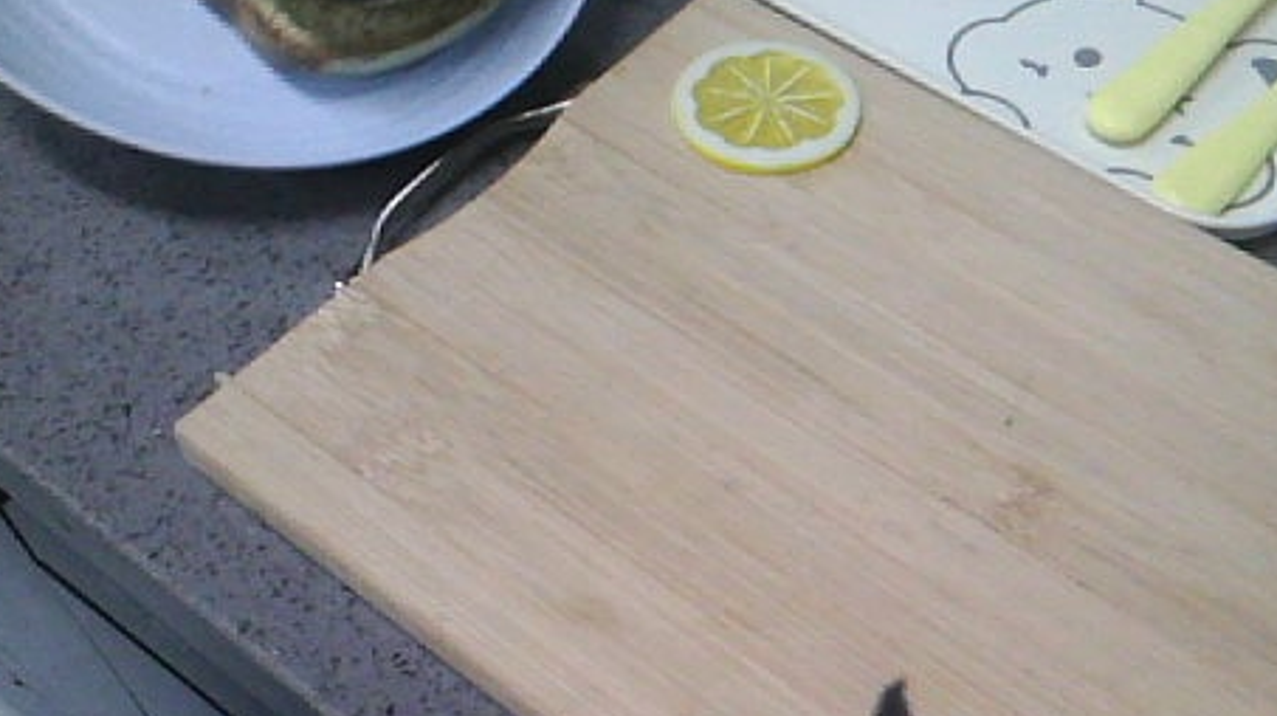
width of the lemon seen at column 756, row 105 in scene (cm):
5.9
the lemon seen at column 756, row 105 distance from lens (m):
0.432
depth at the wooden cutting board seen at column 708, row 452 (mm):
363
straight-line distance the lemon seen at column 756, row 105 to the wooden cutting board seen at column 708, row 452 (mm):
130
